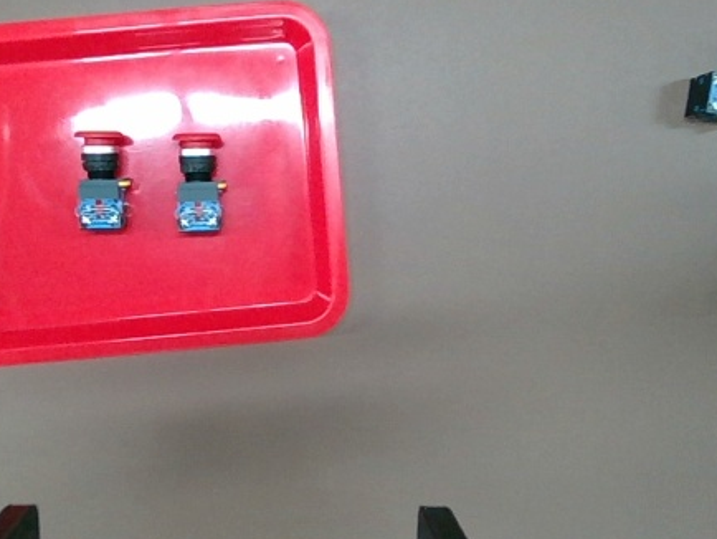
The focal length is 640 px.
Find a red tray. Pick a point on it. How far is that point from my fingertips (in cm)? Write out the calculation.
Where the fingertips would meet: pixel (231, 520), depth ≈ 16.4 cm
Red tray: pixel (28, 288), depth ≈ 53.4 cm
Ahead = object depth − fingertip depth = 53.4 − 16.4 = 37.0 cm
Right of the fingertips ≈ -19.2 cm
Down from the fingertips ≈ -5.4 cm
Total distance = √(ahead² + right² + down²) = √(37.0² + (-19.2)² + (-5.4)²) = 42.0 cm
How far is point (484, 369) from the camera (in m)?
0.56
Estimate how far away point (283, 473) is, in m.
0.56
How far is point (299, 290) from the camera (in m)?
0.54
